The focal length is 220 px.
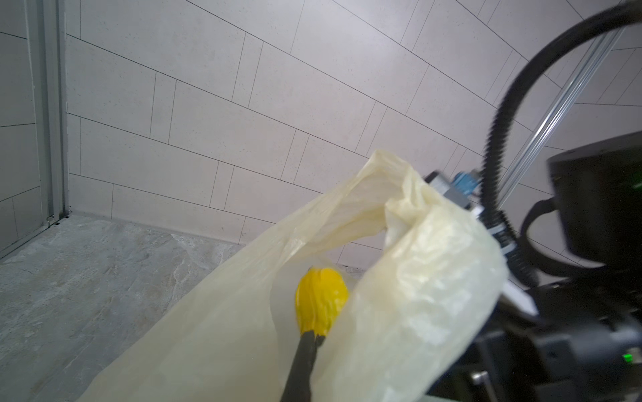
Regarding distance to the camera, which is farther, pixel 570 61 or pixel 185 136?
pixel 570 61

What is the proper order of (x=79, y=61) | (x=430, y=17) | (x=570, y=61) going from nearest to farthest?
(x=79, y=61) → (x=430, y=17) → (x=570, y=61)

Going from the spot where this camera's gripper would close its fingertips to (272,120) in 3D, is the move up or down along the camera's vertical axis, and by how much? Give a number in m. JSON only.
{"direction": "up", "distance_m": 0.256}

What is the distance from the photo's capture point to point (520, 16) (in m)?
0.574

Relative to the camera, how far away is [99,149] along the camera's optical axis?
48.4 centimetres

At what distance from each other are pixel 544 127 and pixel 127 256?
117.4 cm

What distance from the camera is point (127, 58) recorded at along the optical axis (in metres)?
0.441

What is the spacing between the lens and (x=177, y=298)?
40.3cm

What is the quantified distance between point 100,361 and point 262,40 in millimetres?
581

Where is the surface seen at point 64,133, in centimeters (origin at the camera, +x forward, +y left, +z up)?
(45.4, 50.4, 14.9)

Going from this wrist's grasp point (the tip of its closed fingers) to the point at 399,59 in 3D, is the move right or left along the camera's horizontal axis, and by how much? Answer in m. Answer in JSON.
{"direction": "right", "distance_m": 0.215}

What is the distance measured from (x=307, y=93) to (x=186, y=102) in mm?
271

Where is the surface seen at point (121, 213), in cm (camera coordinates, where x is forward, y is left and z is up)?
(54.2, 46.3, -0.4)

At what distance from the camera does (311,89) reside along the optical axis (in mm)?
536

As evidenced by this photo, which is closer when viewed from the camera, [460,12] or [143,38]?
[143,38]

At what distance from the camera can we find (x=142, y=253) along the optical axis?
46.2 cm

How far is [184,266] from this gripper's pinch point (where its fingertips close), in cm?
47.0

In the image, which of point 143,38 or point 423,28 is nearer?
point 143,38

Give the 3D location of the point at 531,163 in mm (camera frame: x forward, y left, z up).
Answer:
(732, -718, 146)

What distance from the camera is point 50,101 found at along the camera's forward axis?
0.416 metres

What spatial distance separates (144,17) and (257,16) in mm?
210

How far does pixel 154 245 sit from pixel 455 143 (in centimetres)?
84.8

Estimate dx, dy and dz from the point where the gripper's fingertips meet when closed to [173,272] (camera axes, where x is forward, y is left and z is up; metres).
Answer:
(0.355, 0.277, -0.064)

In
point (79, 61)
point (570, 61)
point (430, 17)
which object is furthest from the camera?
point (570, 61)

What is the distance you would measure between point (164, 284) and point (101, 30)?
1.499 ft

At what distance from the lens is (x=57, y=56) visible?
1.328 feet

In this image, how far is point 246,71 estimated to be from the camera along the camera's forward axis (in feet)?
1.623
